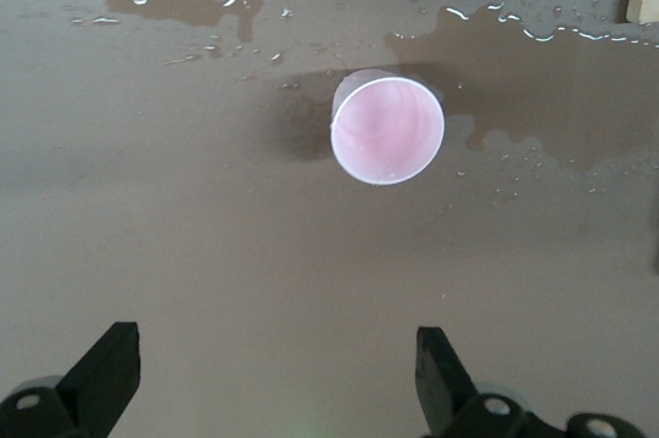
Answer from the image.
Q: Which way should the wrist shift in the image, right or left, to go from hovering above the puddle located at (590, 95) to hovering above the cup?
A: left
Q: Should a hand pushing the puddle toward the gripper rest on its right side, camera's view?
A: yes
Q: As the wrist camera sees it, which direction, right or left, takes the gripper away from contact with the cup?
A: left
